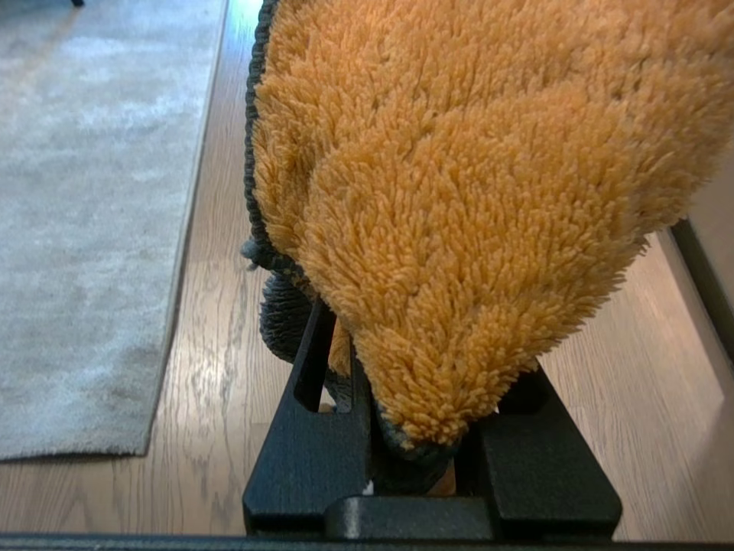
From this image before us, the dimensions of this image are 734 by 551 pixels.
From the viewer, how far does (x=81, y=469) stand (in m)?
0.697

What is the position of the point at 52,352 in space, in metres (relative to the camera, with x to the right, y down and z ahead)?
(-0.509, 0.124, 0.780)

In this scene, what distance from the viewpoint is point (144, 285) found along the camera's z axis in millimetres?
843

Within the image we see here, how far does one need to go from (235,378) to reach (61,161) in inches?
24.39

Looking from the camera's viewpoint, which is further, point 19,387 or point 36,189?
point 36,189

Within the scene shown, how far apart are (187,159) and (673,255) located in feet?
3.049

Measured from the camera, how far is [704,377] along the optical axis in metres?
0.749

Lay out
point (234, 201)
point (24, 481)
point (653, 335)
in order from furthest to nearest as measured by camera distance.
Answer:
1. point (234, 201)
2. point (653, 335)
3. point (24, 481)

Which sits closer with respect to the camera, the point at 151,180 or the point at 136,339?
the point at 136,339

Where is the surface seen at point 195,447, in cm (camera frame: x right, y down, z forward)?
(-25.3, 25.1, 71.3)

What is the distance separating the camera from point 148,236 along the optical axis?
897mm

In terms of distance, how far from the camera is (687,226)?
0.797m

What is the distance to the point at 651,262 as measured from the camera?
0.857m

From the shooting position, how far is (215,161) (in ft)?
3.270

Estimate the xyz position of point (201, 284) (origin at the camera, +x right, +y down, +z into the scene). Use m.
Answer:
(-0.290, 0.014, 0.853)

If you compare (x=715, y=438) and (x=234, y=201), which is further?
(x=234, y=201)

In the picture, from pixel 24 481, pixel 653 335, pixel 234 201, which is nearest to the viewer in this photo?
pixel 24 481

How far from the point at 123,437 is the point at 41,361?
0.205m

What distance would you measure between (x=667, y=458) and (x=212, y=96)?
1.097m

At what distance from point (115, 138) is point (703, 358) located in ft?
3.831

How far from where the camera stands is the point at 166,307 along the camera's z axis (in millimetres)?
822

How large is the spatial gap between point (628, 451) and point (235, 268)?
26.85 inches

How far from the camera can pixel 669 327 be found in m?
0.798
